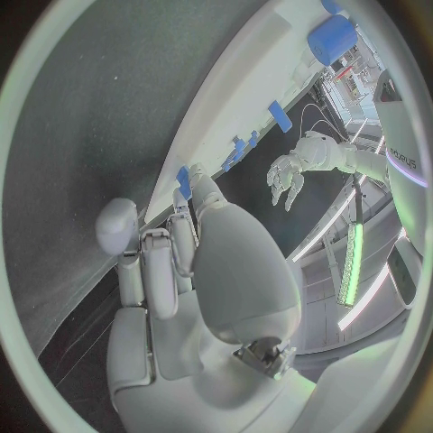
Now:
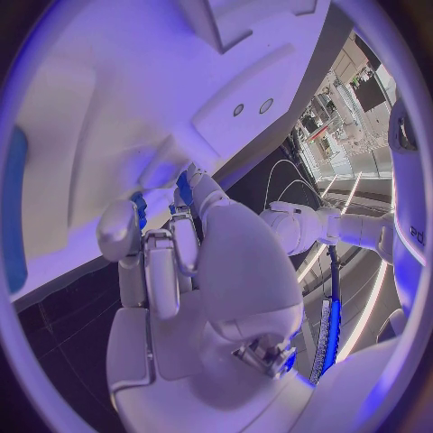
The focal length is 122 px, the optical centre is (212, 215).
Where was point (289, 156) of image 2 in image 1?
[315, 100]
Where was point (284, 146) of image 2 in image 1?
[311, 92]
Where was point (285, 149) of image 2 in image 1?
[312, 94]
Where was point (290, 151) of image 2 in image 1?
[316, 95]
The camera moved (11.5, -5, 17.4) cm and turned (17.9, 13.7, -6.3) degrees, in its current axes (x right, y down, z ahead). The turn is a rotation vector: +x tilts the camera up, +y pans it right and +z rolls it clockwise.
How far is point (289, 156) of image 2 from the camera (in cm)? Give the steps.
Same point in image 1: (315, 100)
Lens distortion: too large to triangulate
Depth by eye ≈ 57.2 cm
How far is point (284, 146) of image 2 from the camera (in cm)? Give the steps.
Same point in image 1: (311, 92)
Lens distortion: too large to triangulate
Depth by eye ≈ 57.0 cm
